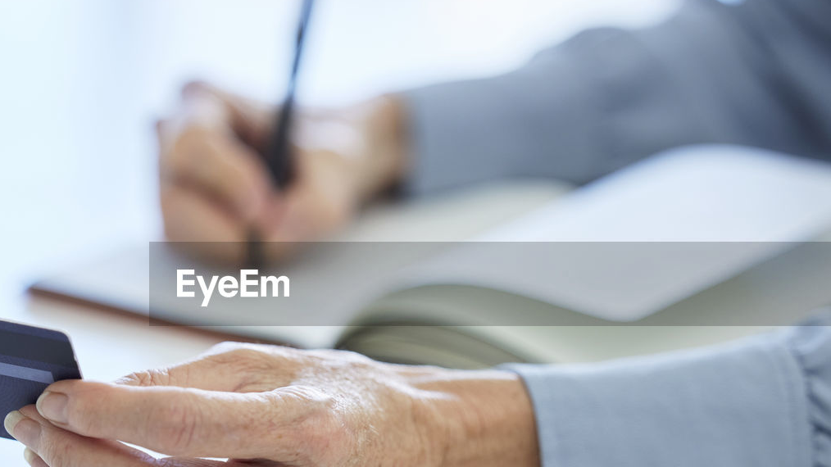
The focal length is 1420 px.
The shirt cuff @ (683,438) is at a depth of 540 mm.
